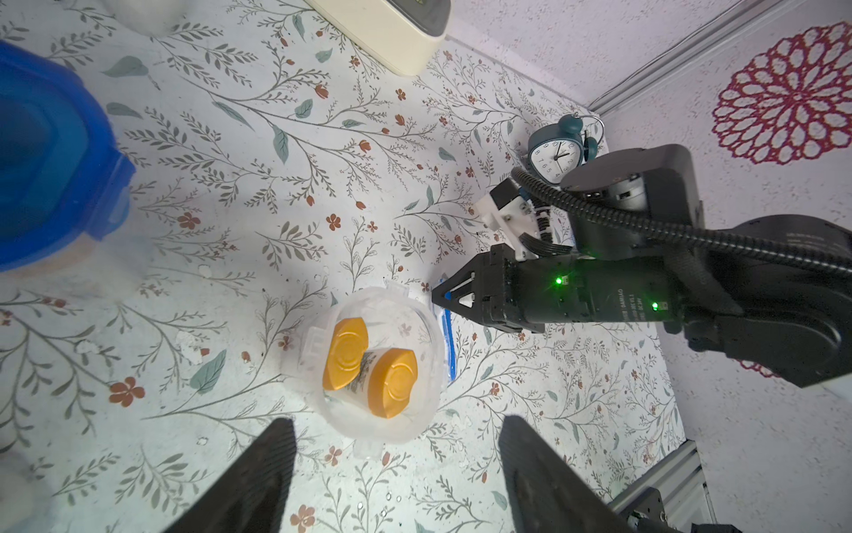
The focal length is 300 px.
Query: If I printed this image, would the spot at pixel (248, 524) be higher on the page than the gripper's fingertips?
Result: No.
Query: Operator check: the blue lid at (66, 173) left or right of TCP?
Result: To grasp the blue lid at (66, 173), the jaws have to slide left.
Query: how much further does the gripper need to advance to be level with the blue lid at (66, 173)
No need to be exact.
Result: To be level with the blue lid at (66, 173), the gripper must still advance 2 inches.
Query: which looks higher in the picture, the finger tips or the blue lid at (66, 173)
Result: The blue lid at (66, 173) is higher in the picture.
